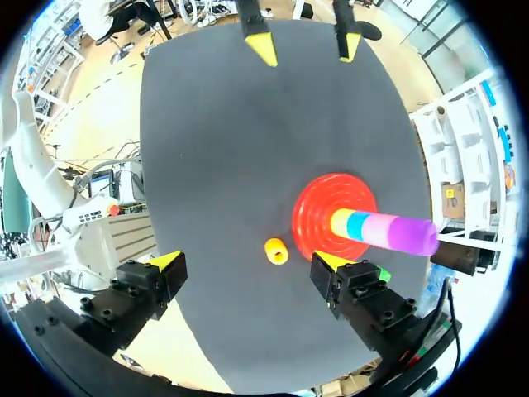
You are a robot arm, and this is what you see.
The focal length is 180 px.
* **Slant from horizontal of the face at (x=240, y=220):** 0°
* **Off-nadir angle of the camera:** 4°
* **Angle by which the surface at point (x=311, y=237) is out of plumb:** 87°
